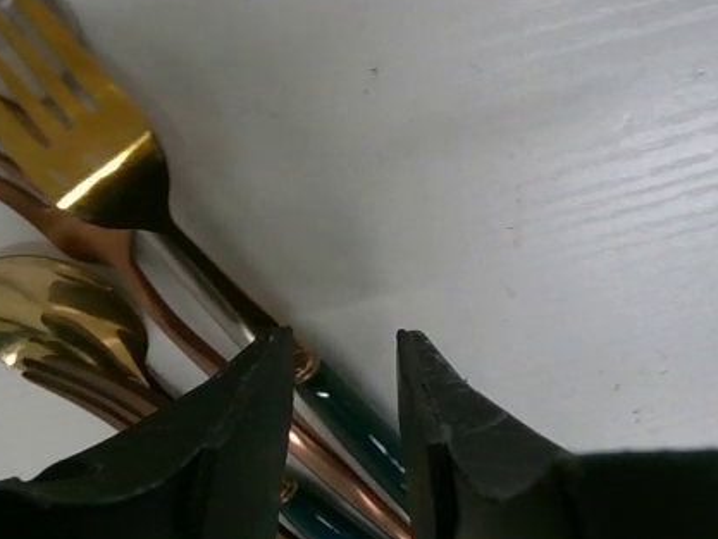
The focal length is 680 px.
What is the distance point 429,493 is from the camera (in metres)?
0.08

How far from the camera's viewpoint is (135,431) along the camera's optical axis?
0.297 ft

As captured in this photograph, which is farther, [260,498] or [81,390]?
[81,390]

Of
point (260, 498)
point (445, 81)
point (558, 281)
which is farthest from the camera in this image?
point (558, 281)

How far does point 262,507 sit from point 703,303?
11.2 centimetres

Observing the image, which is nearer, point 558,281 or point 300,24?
point 300,24

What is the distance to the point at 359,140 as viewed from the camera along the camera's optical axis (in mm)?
145

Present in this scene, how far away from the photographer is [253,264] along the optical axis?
162 millimetres

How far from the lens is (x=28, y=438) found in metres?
0.20

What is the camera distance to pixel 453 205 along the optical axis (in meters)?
0.15

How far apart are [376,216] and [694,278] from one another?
75mm

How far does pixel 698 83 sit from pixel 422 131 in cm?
5.6

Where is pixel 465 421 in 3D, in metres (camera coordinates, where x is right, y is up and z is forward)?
(0.014, -0.020, 0.091)

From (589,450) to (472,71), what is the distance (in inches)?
4.27

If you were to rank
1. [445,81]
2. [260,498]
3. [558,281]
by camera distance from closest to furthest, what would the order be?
[260,498] < [445,81] < [558,281]

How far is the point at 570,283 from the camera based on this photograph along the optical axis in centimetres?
15.8

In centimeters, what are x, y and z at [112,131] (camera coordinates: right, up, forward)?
(-4.8, 2.7, 13.1)

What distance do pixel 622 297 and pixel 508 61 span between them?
6.3 centimetres

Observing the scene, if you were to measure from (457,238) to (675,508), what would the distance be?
0.12 metres

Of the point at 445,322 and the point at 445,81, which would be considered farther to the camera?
the point at 445,322

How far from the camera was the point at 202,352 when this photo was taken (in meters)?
0.17

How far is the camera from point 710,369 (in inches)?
6.58

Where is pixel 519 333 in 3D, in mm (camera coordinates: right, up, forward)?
(40, -16, 166)
